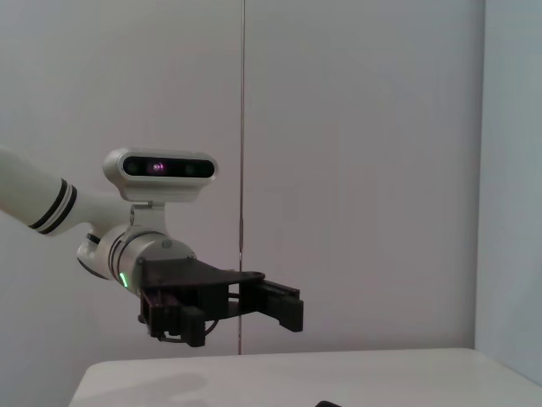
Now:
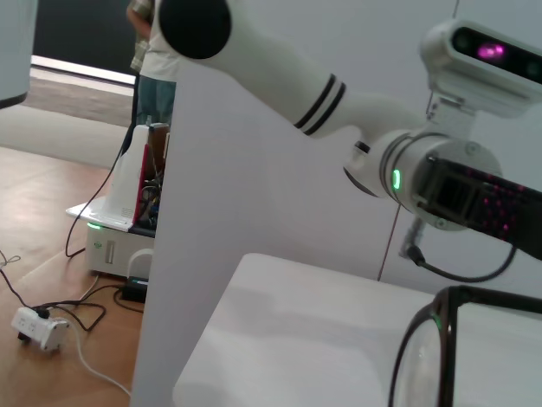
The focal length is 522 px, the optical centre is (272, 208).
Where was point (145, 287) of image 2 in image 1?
out of view
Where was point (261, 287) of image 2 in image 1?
[107, 399]
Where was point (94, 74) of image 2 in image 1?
out of view
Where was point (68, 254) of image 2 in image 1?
out of view
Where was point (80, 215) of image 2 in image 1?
out of view
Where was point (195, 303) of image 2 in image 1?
out of view
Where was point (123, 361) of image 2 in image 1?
out of view
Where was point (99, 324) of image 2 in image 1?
out of view
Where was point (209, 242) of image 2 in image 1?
[49, 367]
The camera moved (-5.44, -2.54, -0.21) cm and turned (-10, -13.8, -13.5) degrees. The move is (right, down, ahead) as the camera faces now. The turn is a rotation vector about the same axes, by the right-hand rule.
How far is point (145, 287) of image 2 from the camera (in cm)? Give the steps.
Same point in image 1: out of view, so can't triangulate
Depth ≈ 195.9 cm
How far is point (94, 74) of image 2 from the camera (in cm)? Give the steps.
Same point in image 1: out of view, so can't triangulate
Depth ≈ 502.4 cm
